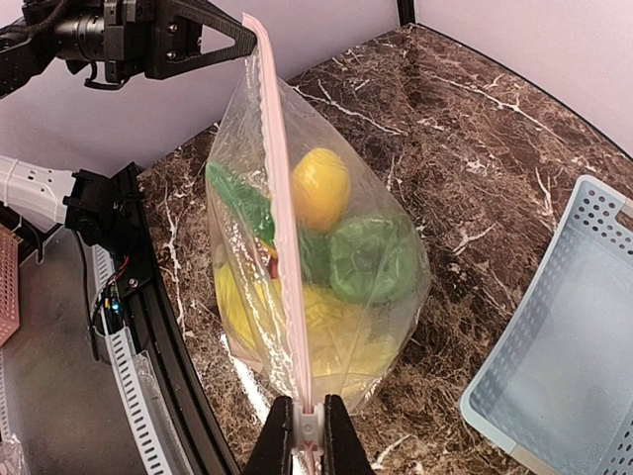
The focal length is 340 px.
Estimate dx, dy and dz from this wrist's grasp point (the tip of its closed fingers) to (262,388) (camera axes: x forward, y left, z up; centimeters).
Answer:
(26.1, 5.1, -11.7)

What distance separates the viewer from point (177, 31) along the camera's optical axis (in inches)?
7.91

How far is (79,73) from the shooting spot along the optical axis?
0.455m

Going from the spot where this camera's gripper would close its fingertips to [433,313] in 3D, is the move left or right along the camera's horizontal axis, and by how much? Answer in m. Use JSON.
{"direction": "right", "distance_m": 0.139}

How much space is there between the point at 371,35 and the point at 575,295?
2.258 feet

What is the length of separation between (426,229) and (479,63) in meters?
0.391

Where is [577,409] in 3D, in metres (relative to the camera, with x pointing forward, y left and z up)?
(0.246, -0.284, -0.180)

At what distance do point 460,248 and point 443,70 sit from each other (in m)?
0.370

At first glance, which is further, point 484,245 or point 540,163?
point 540,163

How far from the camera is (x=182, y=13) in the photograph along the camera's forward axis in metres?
0.190

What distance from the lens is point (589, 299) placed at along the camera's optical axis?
0.295m

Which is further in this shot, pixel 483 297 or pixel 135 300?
pixel 135 300

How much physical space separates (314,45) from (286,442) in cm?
73.7

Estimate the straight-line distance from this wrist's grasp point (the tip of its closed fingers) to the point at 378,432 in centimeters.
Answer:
26.5

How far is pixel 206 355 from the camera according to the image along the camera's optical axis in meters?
0.391

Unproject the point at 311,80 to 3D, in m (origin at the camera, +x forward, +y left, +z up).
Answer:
(0.615, -0.007, 0.307)

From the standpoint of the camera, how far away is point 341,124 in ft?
1.733

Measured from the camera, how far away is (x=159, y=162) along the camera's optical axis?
61.0cm

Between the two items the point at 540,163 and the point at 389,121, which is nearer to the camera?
the point at 540,163

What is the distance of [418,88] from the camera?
531 millimetres

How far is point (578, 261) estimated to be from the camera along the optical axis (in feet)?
1.045

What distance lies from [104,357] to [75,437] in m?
0.142

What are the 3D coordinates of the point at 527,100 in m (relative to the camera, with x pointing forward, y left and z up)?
(0.461, -0.376, 0.234)

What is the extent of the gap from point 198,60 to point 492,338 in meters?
0.380

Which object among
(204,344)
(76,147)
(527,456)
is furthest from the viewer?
(76,147)

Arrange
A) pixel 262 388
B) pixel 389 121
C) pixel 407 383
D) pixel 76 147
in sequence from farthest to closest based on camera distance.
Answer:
pixel 76 147 → pixel 389 121 → pixel 262 388 → pixel 407 383

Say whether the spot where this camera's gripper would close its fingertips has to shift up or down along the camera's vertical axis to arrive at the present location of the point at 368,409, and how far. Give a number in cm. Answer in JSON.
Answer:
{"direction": "down", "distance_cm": 12.5}
